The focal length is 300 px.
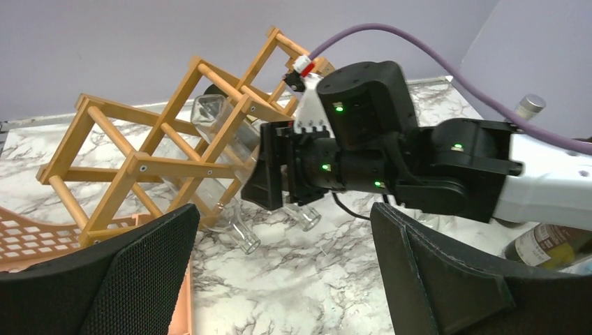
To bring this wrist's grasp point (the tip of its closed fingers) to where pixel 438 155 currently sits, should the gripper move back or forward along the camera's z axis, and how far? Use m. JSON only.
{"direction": "forward", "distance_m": 0.090}

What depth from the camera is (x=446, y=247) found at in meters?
0.088

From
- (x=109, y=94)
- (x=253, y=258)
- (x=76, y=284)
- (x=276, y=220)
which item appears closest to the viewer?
(x=76, y=284)

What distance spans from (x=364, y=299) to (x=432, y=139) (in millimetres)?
327

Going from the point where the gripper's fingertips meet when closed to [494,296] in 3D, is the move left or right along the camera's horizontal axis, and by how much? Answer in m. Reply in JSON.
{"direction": "right", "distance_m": 0.045}

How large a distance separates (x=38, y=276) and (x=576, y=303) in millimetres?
96

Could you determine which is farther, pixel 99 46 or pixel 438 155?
pixel 99 46

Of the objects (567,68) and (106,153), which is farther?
(567,68)

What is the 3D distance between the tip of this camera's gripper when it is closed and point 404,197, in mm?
143

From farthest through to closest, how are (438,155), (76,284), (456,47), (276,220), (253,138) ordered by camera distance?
(456,47) > (276,220) > (253,138) > (438,155) > (76,284)

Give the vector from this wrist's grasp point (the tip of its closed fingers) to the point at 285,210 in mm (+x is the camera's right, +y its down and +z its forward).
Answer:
(-18, 55, 419)

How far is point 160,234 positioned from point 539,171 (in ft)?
0.783

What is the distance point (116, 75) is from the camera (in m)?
0.621

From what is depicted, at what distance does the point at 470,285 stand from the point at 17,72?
77.8 cm

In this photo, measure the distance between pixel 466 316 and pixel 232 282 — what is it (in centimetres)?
45.6

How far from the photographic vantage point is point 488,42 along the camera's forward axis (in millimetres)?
824

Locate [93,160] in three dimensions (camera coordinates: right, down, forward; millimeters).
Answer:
(-397, -21, 581)

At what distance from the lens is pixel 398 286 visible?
0.111 metres

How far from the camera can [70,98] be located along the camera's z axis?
2.068 feet

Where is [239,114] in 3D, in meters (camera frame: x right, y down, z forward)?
(-0.077, -0.073, 0.389)

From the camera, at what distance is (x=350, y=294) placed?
48.9 cm

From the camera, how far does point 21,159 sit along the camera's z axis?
1.843 feet

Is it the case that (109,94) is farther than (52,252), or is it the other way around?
(109,94)

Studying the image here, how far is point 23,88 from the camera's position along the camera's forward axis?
0.587m

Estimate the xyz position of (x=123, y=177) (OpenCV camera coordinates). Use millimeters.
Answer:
(-181, 7, 309)

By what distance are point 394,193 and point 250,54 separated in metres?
0.528

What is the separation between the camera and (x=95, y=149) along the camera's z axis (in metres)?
0.597
